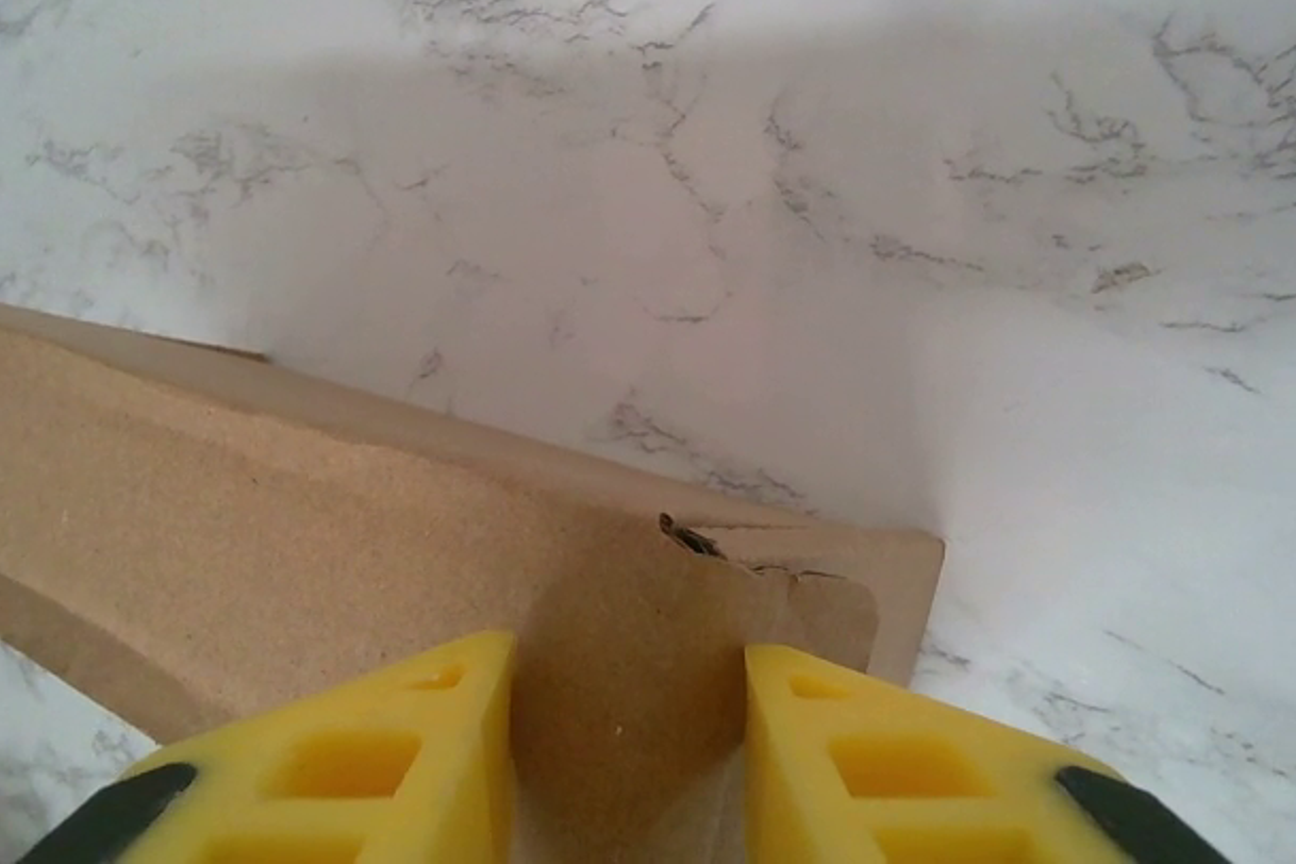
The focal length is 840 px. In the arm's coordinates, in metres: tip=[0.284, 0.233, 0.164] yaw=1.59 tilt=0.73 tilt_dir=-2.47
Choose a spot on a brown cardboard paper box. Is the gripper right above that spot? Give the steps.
Brown cardboard paper box: at (211, 533)
Where the gripper would land: (630, 683)
Error right in the picture ≈ -0.065 m
Error up in the picture ≈ 0.014 m
Picture right, in the arm's axes = (cos(yaw), sin(yaw)) = (cos(1.59), sin(1.59)) = (-0.019, 1.000)
Picture up, in the arm's axes = (-sin(yaw), cos(yaw)) = (-1.000, -0.019)
Move = error right × picture right + error up × picture up = -0.065 × (-0.019, 1.000) + 0.014 × (-1.000, -0.019) = (-0.013, -0.065) m
Target = tip + move = (0.284, 0.233) + (-0.013, -0.065) = (0.271, 0.168) m
Length of the move = √((-0.013)² + (-0.065)²) = 0.066 m
Lined up (within 0.02 m)? 0.066 ≥ 0.02, so no
